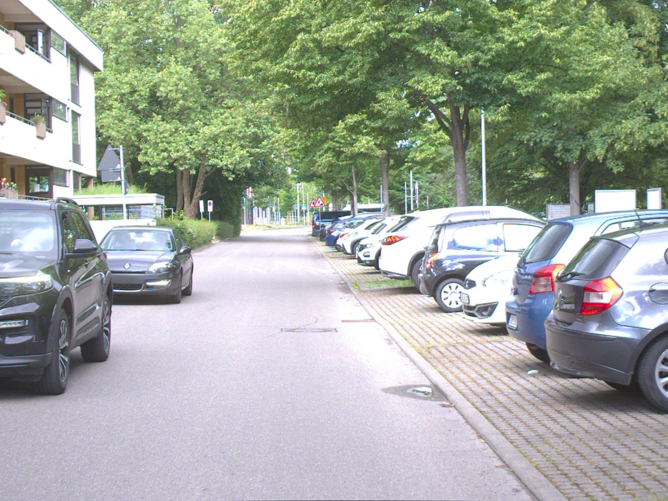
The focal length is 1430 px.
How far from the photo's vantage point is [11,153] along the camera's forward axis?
49.0m

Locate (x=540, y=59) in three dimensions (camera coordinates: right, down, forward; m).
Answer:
(4.76, -4.39, 32.96)

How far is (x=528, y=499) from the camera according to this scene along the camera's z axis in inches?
318

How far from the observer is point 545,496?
8.04m

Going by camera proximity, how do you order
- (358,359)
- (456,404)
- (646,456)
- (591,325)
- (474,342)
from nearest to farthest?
(646,456)
(591,325)
(456,404)
(358,359)
(474,342)

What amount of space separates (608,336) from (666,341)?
0.42 meters

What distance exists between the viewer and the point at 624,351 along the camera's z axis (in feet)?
34.5

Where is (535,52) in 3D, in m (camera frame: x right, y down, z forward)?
(4.26, -4.15, 30.15)

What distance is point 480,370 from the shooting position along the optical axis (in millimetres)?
14551

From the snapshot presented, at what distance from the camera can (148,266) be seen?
2600 cm

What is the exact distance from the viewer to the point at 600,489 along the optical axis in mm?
8100

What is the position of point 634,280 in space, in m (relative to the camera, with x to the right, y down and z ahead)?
(2.23, 0.22, 10.59)

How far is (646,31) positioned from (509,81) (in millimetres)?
29748

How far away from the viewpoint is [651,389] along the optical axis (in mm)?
10716

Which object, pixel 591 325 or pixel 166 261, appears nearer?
pixel 591 325

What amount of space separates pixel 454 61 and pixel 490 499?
20.8 meters

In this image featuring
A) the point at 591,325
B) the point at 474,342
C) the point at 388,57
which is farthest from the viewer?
the point at 388,57

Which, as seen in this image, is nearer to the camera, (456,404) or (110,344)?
(456,404)

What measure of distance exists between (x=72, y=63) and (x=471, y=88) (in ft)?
108

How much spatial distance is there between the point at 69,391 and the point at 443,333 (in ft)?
25.0

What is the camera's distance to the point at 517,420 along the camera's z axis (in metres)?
11.0

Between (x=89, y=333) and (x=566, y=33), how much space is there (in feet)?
59.1

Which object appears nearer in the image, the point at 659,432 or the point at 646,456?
the point at 646,456
